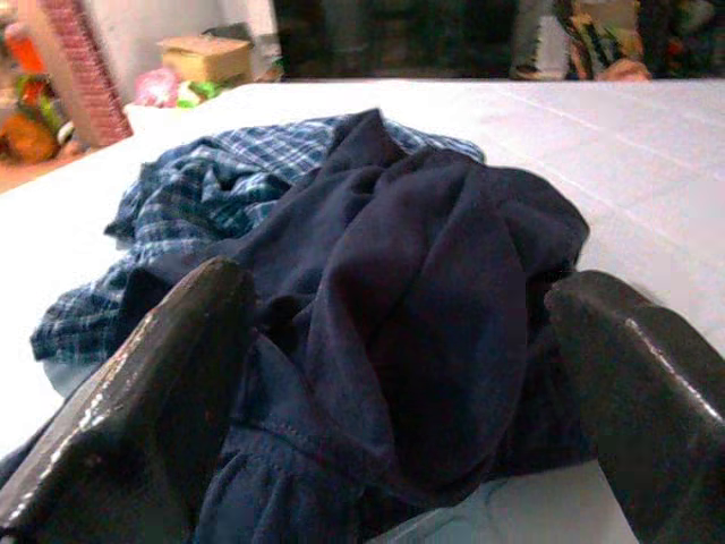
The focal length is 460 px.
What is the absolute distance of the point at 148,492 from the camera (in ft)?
0.200

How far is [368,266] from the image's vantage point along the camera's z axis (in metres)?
0.154

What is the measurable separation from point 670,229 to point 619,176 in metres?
0.093

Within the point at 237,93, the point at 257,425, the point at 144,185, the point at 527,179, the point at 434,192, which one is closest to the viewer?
the point at 257,425

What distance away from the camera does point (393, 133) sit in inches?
12.89

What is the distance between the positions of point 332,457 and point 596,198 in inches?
13.82

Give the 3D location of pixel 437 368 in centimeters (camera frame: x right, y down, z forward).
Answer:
(2.5, 3.3, 15.0)

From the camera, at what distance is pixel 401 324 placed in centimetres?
15.6

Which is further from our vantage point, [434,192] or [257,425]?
[434,192]

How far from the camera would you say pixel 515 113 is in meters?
0.559

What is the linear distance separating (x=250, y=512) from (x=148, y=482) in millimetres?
73

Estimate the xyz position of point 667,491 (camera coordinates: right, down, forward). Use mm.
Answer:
(45, 32, 67)

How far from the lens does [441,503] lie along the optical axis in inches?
5.20

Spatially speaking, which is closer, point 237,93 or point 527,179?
point 527,179

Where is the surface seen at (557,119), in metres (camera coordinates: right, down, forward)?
(0.231, -0.175, 0.536)

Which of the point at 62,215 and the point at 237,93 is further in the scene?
the point at 237,93

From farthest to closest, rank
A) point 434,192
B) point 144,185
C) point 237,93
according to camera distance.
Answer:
point 237,93 → point 144,185 → point 434,192

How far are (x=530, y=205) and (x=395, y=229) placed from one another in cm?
9.1

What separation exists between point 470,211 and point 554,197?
10.0 centimetres

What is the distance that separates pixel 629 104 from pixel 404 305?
55.8cm

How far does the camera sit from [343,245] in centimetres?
16.1

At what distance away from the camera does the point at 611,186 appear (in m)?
0.400

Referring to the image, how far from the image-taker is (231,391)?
8.6 cm
